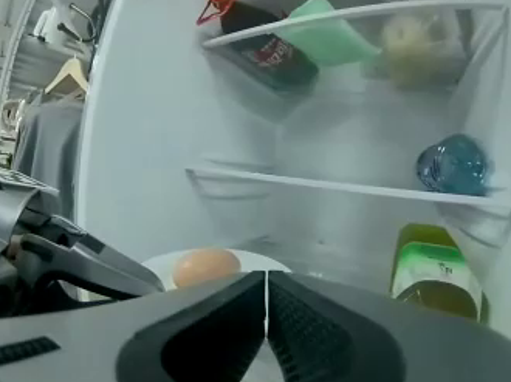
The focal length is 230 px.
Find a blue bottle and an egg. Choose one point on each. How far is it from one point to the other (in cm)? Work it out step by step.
Blue bottle: at (454, 164), depth ≈ 23.7 cm
Egg: at (202, 266), depth ≈ 17.9 cm
Difference across the image ≈ 29.0 cm
Depth difference = 23.7 - 17.9 = 5.8 cm
Straight-line distance = sqrt(difference across the image^2 + depth difference^2) = sqrt(29.0^2 + 5.8^2) = 29.6 cm
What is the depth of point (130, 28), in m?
0.244
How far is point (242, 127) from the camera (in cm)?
45.9
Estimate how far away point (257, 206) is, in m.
0.529
